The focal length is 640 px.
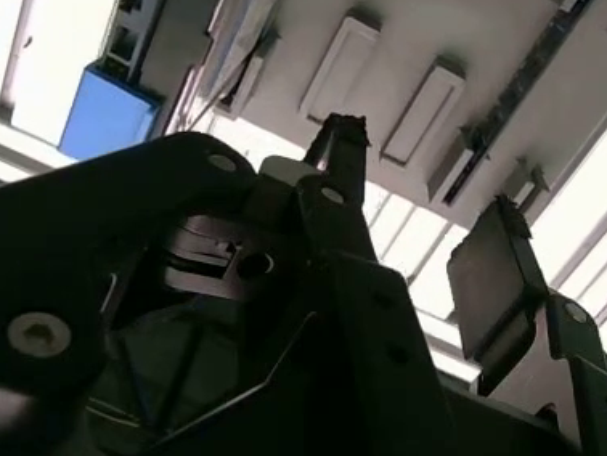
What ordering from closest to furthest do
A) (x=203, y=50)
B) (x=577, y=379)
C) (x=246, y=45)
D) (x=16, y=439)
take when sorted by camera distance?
(x=16, y=439)
(x=577, y=379)
(x=203, y=50)
(x=246, y=45)

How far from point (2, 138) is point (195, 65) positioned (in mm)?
237

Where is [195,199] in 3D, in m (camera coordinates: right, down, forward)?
(-0.016, -0.004, 0.098)

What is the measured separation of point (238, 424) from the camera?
0.240 ft

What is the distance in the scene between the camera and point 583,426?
0.083 meters

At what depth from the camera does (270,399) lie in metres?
0.078

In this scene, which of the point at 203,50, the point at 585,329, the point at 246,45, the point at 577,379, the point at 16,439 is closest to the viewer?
the point at 16,439

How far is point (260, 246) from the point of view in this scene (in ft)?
0.344

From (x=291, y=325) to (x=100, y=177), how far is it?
1.37 inches

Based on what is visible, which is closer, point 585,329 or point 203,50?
point 585,329

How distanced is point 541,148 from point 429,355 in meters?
0.267

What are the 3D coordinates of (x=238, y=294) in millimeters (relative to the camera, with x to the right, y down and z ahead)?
(-10, 11, 107)

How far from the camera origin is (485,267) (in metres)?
0.140

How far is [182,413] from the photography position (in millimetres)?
1422

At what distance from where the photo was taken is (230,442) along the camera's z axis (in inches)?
2.78

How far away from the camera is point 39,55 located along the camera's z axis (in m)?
0.338

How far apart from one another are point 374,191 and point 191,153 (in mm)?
253

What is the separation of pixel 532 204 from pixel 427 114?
6.9cm

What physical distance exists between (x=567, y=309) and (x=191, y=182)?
7.1 centimetres

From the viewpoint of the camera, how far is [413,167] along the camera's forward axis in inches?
12.97

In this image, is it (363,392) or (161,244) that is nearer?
(363,392)

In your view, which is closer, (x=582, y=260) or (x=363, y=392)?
(x=363, y=392)

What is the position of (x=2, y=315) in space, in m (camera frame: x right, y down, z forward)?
(-0.030, 0.009, 0.067)
